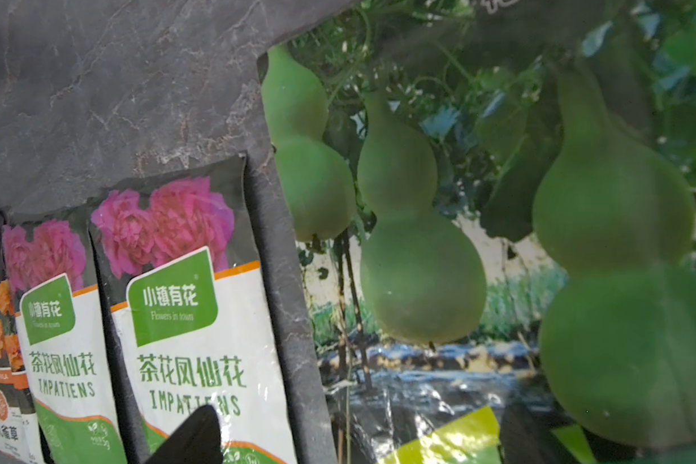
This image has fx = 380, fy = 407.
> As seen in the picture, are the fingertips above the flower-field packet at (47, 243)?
No.
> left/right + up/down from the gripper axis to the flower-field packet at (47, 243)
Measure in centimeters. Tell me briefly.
Go 18.2cm to the left and 2.7cm down.
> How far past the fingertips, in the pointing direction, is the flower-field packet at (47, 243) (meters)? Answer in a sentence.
In the gripper's forward direction, the gap from the tips to the flower-field packet at (47, 243) measures 0.121m.
